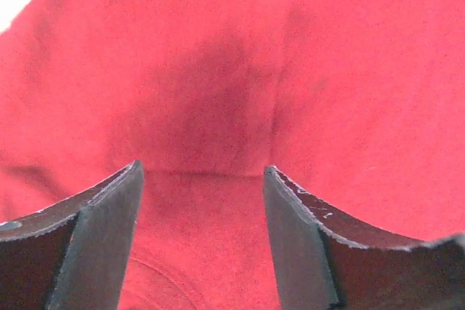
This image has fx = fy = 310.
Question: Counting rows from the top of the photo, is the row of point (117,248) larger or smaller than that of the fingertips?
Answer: Larger

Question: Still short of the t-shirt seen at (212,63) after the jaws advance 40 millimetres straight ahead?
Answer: Yep

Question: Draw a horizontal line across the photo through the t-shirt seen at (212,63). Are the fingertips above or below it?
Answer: Below

